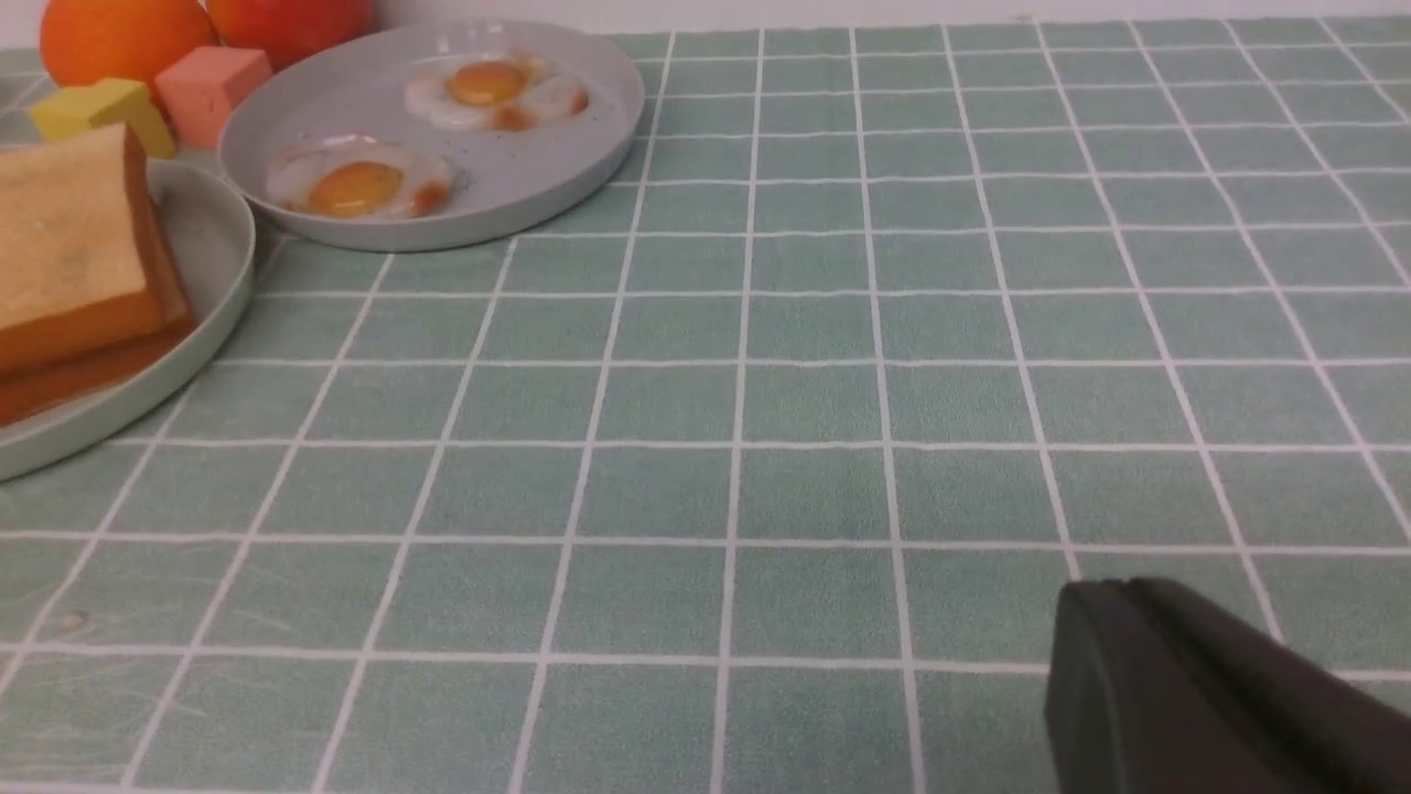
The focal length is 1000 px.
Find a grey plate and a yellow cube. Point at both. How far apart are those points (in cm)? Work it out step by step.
Grey plate: pixel (536, 169), depth ≈ 45.3 cm
Yellow cube: pixel (81, 108), depth ≈ 44.7 cm
Difference in the image plane ≈ 20.3 cm
Depth difference = 45.3 - 44.7 = 0.6 cm
Distance = √(difference in the image plane² + depth difference²) = √(20.3² + 0.6²) = 20.3 cm
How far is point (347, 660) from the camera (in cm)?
27.5
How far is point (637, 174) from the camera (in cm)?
45.3
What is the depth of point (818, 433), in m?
0.327
